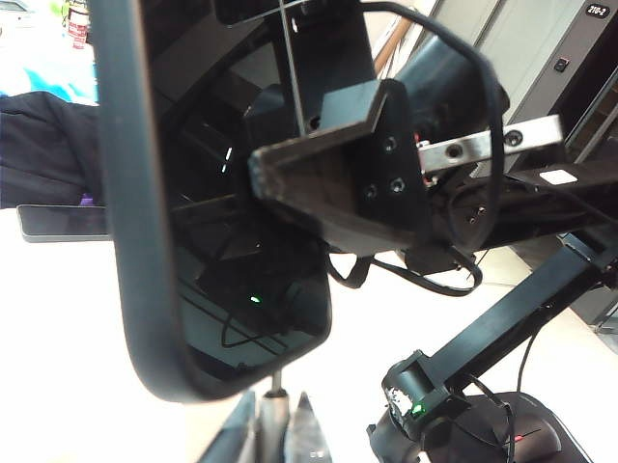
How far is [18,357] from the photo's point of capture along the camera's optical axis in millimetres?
477

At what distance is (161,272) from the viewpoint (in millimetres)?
66

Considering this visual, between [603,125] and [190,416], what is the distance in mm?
4599

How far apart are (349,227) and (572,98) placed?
193.26 inches

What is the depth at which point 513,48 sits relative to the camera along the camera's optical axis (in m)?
4.326

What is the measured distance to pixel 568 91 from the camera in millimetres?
4196

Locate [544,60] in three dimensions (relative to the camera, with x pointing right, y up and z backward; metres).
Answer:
(2.167, 1.650, -4.210)

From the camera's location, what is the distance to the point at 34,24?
4.791 feet

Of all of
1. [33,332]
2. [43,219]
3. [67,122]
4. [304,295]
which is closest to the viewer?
[304,295]

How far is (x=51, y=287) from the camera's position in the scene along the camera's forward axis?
573mm

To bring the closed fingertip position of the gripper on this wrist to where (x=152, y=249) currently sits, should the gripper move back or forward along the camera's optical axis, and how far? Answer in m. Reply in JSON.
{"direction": "back", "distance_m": 0.029}

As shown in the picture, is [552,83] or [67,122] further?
[552,83]

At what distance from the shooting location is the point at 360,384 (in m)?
0.647

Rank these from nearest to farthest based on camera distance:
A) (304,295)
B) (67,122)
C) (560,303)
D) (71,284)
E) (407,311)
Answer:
(304,295)
(560,303)
(71,284)
(67,122)
(407,311)

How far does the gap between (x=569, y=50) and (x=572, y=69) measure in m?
0.178

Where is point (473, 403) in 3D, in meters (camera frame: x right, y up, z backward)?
(0.170, -0.186, -0.478)

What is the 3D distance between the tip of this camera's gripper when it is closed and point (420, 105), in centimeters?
18.2

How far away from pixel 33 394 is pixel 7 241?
263 mm

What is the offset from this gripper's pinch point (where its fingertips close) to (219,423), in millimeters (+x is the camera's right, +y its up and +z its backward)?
(-102, -180, -406)

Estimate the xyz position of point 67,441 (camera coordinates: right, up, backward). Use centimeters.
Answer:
(-24.2, -20.2, -42.5)

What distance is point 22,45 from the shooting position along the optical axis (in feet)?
4.160

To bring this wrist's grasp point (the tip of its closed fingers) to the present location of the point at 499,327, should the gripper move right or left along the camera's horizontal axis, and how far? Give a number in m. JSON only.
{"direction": "right", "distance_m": 0.189}

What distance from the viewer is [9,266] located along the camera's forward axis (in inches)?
22.59

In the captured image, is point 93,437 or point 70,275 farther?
point 70,275

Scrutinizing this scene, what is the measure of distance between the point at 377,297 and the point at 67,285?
535 millimetres

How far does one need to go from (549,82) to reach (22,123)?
15.159 ft

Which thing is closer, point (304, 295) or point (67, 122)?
point (304, 295)
